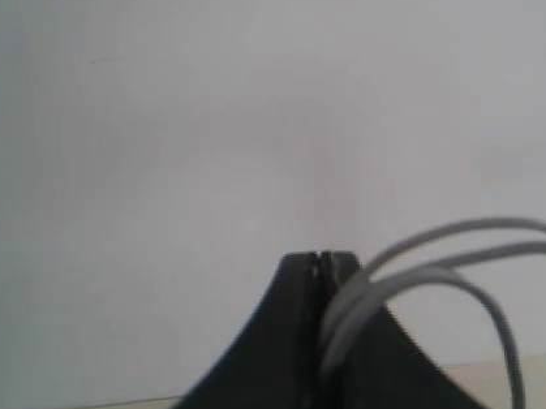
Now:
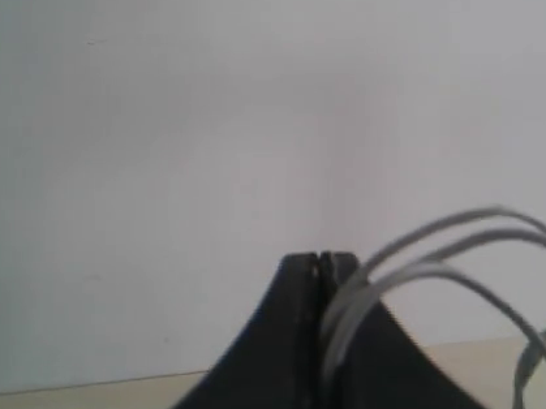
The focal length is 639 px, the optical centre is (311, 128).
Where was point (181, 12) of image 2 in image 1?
[185, 28]
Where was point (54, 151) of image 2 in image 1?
[53, 172]
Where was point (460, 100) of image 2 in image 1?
[476, 117]
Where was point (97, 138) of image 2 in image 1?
[97, 159]
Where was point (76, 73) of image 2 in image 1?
[75, 92]
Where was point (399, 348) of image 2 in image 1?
on the gripper
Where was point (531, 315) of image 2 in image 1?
out of view
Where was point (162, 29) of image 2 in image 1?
[165, 46]
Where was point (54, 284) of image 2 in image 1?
[53, 307]
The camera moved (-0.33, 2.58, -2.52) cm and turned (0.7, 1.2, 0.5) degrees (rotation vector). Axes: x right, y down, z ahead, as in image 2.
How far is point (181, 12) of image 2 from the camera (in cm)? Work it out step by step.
In image 1: (185, 28)
Lens distortion: small
Corrected for the turn = (185, 28) rotated by (-0.7, -1.2, -0.5) degrees = (170, 37)
Shift in y = 37 - 12 = 25 px
Pixels from centre = 37 - 128 = -91 px
Depth = (focal length * move down - pixels from centre * move ahead) / shift = (639 * 2.58 - (-91) * (-2.52)) / 25 = (1648.62 - 229.32) / 25 = 1419.3 / 25 = 56.8 cm
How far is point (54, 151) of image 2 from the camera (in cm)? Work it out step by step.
In image 1: (53, 172)
Lens distortion: small
Corrected for the turn = (53, 172) rotated by (-0.7, -1.2, -0.5) degrees = (37, 183)
Shift in y = 183 - 151 = 32 px
Pixels from centre = 183 - 128 = 55 px
Depth = (focal length * move down - pixels from centre * move ahead) / shift = (639 * 2.58 - 55 * (-2.52)) / 32 = (1648.62 - (-138.6)) / 32 = 1787.22 / 32 = 55.9 cm
